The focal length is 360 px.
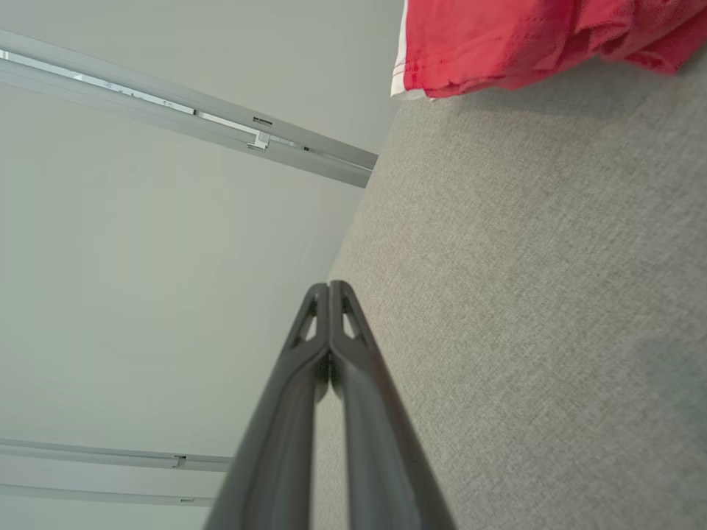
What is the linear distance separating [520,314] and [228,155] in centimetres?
62.6

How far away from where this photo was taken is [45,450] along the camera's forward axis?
3.092 ft

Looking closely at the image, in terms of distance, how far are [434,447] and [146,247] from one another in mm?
715

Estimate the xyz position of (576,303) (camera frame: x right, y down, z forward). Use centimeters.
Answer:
(9.0, 1.6, 15.5)

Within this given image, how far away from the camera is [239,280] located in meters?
0.808

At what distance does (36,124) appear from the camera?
1.853ft

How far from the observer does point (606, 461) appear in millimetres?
134

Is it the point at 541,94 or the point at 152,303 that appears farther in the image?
the point at 152,303

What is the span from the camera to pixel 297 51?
0.608 m

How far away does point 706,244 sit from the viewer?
12.1 centimetres

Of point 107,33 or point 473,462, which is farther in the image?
point 107,33

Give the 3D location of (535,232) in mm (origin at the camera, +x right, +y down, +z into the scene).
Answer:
(86, -15, 180)

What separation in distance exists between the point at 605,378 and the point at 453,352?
80 mm

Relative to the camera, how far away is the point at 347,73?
64.3 cm

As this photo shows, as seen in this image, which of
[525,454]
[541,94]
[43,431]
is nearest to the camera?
[525,454]

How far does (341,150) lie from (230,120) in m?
0.216

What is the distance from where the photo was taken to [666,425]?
0.397 feet
